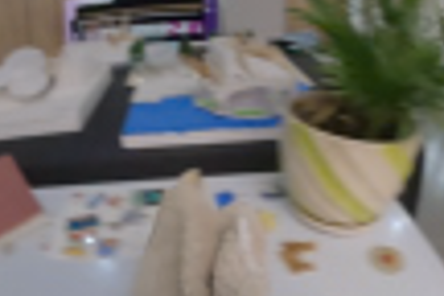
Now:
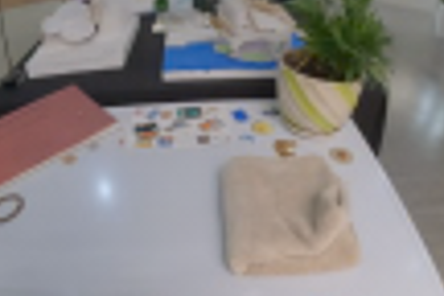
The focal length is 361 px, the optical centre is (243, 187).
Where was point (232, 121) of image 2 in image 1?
[213, 210]
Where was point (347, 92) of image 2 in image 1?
[398, 157]
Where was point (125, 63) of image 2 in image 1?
[83, 125]
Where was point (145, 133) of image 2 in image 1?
[81, 232]
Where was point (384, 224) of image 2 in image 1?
out of view
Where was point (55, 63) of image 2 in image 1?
out of view
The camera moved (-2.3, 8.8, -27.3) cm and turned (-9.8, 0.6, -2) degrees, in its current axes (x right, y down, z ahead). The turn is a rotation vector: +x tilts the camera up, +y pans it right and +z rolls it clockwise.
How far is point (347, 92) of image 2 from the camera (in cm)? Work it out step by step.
In image 1: (398, 157)
Lens distortion: too large to triangulate
Depth by eye ≈ 64.7 cm
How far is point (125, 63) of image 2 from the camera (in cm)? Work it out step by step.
In image 1: (83, 125)
Lens distortion: too large to triangulate
Depth by eye ≈ 103.3 cm
